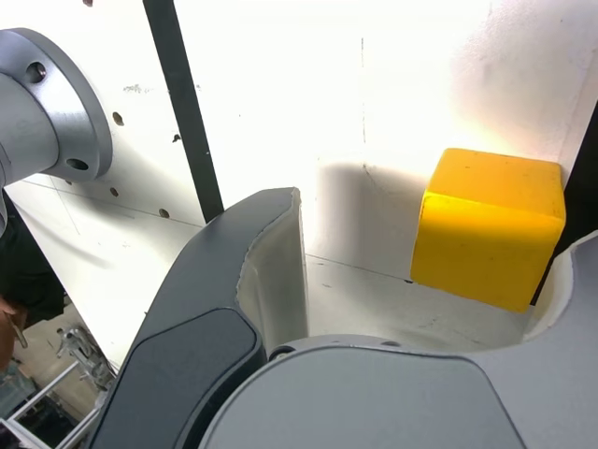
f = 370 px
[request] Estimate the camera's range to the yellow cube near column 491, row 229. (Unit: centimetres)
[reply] 11.4
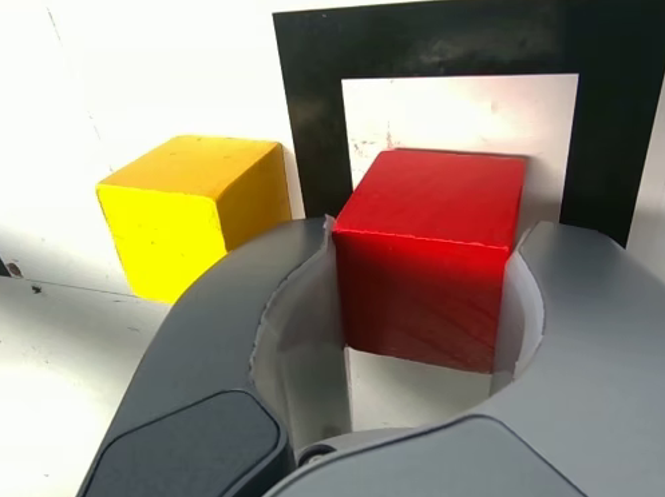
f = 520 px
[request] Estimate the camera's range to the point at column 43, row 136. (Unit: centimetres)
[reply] 20.2
